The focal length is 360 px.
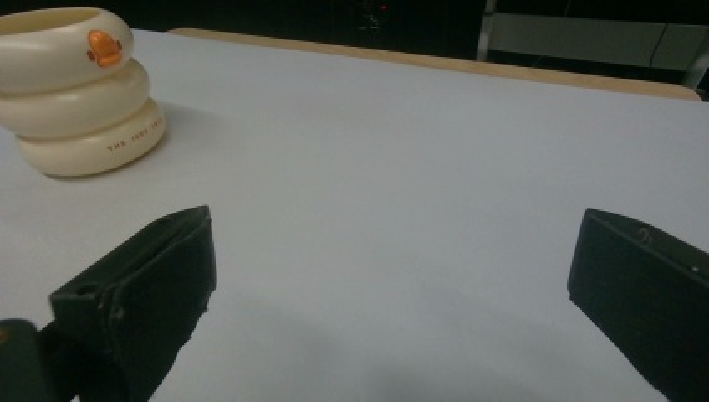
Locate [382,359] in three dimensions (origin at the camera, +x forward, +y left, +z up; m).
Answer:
(0.156, -0.012, -0.068)

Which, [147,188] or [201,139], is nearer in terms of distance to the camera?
[147,188]

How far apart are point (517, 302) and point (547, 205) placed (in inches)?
3.23

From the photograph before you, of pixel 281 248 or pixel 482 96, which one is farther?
pixel 482 96

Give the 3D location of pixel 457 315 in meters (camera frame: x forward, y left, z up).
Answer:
(0.170, -0.048, -0.054)

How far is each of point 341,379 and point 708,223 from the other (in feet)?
0.734

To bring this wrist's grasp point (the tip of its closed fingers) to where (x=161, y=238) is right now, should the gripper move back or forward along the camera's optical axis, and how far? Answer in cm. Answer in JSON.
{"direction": "back", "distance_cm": 4.3}

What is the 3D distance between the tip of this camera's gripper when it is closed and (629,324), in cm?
6.4

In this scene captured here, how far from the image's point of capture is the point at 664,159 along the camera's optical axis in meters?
0.258

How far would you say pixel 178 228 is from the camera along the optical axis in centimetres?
7.4

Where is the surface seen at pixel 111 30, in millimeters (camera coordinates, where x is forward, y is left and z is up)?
(243, 164, 114)

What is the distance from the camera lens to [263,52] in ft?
1.600

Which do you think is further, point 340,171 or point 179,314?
point 340,171

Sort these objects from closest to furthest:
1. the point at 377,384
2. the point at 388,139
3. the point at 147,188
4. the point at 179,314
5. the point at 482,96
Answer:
1. the point at 179,314
2. the point at 377,384
3. the point at 147,188
4. the point at 388,139
5. the point at 482,96

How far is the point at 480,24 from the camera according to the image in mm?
1558

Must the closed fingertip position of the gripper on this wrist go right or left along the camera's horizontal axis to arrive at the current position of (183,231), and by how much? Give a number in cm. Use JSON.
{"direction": "left", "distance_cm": 4.4}

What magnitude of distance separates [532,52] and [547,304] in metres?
1.680

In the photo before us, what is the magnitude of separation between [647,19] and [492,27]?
567 mm

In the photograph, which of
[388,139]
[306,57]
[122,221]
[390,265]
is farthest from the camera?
[306,57]

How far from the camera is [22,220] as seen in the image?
0.236 m

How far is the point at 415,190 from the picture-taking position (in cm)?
24.4

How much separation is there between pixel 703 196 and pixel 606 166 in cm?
5.4

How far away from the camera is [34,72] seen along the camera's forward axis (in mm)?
220

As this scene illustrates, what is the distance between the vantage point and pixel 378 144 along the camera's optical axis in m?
0.290

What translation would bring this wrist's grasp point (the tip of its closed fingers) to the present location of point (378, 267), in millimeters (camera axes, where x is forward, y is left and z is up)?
(82, -4, -29)

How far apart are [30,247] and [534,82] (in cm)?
43.6

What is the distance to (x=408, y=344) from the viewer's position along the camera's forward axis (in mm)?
160
